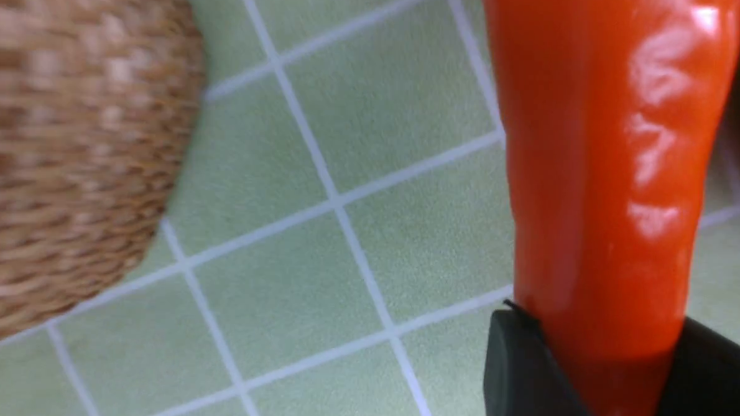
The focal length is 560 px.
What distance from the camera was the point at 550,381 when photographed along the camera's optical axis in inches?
3.29

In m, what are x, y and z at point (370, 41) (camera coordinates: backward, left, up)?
(-0.142, 0.000, 0.042)

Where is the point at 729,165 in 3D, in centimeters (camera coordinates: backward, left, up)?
(-13.9, -8.8, 1.1)

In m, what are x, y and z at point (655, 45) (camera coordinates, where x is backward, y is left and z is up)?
(-0.067, -0.034, 0.019)

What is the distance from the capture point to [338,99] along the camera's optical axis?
0.145 meters

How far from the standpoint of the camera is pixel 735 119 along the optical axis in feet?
0.450

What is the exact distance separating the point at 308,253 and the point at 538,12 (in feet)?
0.317

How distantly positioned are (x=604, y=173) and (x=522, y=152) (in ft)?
0.038

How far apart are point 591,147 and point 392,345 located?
0.095m

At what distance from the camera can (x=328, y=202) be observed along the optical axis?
0.491 feet

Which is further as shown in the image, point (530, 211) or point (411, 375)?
point (411, 375)

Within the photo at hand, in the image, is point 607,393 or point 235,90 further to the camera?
point 235,90

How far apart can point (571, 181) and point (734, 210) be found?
0.091m

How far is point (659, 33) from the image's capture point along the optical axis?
0.067 meters

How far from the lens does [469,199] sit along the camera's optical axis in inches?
5.75

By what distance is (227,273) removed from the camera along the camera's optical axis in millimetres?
155

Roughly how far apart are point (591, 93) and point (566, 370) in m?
0.043

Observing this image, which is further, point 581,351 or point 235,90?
point 235,90

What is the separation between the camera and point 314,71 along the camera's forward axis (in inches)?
5.70

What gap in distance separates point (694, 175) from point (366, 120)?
0.085 metres

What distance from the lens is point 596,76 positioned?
0.228 ft
